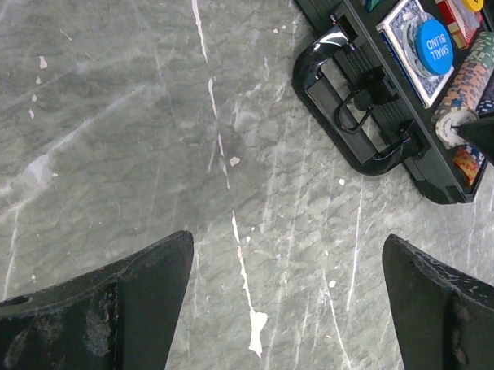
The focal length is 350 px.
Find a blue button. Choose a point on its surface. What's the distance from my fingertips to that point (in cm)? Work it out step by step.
Where the fingertips would meet: at (285, 238), depth ≈ 14.9 cm
Blue button: at (434, 44), depth ≈ 31.1 cm
Ahead = object depth - fingertip depth = 31.1 - 14.9 = 16.2 cm
Right of the fingertips ≈ 12.5 cm
Down from the fingertips ≈ -15.4 cm
Total distance = √(ahead² + right² + down²) = √(16.2² + 12.5² + (-15.4)²) = 25.6 cm
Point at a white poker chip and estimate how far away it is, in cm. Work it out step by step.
Position in the image: (460, 115)
Edges: (441, 139), (475, 112)
Apparent span = √((475 - 441)² + (139 - 112)²) = 43 px
Actual span ≈ 4.3 cm
Distance = focal length × actual span / apparent span = 350 × 4.3 / 43 = 35.0 cm
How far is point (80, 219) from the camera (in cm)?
20.4
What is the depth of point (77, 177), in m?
0.205
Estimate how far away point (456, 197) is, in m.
0.372
